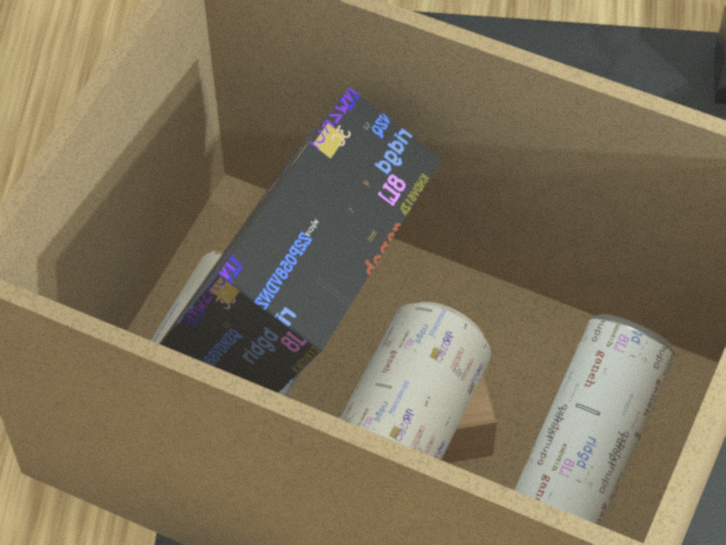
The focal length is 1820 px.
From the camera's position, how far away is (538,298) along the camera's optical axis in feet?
3.836

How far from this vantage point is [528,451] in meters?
1.109

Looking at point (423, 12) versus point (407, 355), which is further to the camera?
point (423, 12)

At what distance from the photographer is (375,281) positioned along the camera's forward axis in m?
1.177

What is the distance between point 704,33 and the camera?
1293 mm

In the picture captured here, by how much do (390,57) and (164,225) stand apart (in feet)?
0.666

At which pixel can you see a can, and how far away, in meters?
(597,418), 1.011 meters

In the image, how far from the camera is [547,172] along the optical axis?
1063 mm

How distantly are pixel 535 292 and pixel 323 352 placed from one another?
0.470 ft

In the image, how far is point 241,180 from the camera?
1.222 meters

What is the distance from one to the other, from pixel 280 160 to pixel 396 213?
0.187m

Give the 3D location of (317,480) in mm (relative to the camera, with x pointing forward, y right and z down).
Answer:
(921, -23, 105)

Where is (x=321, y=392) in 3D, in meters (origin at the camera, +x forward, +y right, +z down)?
(1.133, -0.026, 0.075)

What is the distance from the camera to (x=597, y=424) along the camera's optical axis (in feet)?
3.313

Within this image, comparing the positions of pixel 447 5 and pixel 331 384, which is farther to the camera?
pixel 447 5

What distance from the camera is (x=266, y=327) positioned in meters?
0.954

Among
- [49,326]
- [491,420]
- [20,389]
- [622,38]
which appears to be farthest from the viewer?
[622,38]

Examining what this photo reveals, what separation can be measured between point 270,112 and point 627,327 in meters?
0.273
